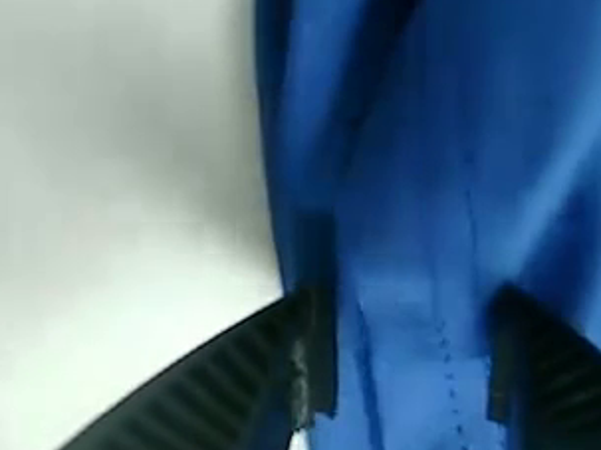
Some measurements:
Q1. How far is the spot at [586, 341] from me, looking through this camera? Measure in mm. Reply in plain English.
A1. Depth: 110 millimetres.

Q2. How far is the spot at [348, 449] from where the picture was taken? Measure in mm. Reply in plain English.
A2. The camera is 132 millimetres from the spot at [348, 449].

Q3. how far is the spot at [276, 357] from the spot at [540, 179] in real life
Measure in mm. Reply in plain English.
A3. It's about 40 millimetres.

